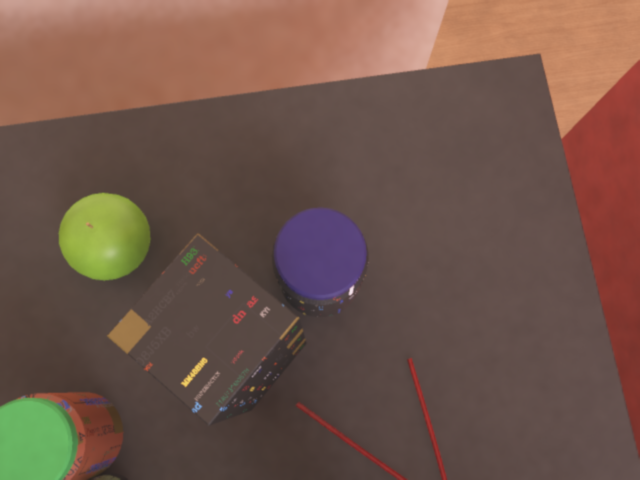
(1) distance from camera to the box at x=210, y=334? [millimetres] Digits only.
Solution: 363
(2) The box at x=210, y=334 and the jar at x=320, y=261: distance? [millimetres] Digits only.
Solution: 146
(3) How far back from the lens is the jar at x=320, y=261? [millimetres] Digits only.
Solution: 490
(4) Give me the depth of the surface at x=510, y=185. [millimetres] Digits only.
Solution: 625
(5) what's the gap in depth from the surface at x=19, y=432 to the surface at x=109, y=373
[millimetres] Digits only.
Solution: 127
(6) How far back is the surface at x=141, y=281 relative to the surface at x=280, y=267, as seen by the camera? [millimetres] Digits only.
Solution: 115
